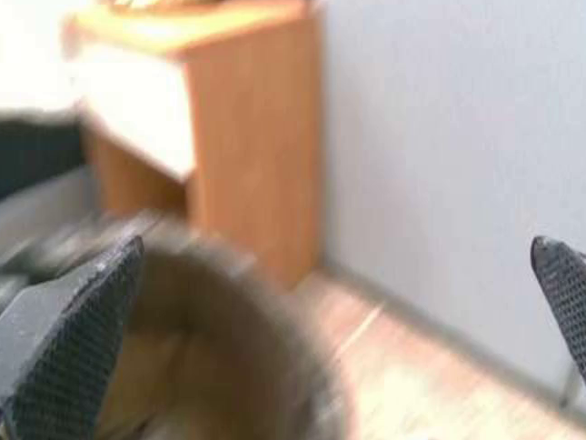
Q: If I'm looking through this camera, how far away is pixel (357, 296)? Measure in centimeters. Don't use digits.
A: Eighty-three centimetres
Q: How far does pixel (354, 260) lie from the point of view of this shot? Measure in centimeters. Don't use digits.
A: Eighty-nine centimetres
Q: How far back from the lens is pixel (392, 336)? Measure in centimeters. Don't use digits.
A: Seventy-six centimetres
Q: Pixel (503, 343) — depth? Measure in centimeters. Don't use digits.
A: Seventy-five centimetres
